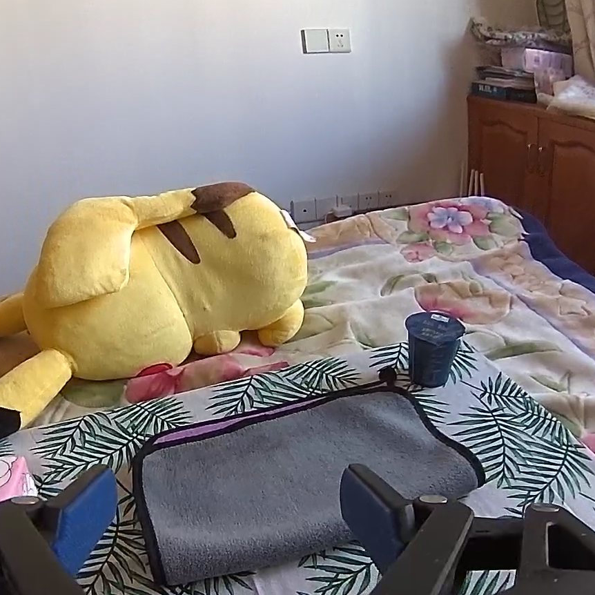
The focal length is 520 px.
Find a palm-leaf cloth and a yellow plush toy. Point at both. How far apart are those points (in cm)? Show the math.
Palm-leaf cloth: at (524, 429), depth ~ 46.5 cm
Yellow plush toy: at (157, 285), depth ~ 62.1 cm
Difference in the image plane ~ 42.3 cm
Depth difference = 62.1 - 46.5 = 15.6 cm
Straight-line distance = sqrt(difference in the image plane**2 + depth difference**2) = sqrt(42.3**2 + 15.6**2) = 45.1 cm
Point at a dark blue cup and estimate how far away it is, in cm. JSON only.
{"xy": [432, 347], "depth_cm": 51.3}
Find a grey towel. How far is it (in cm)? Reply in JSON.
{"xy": [296, 478], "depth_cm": 43.7}
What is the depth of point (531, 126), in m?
1.34
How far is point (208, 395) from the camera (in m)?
0.57
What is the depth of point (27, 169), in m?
1.41
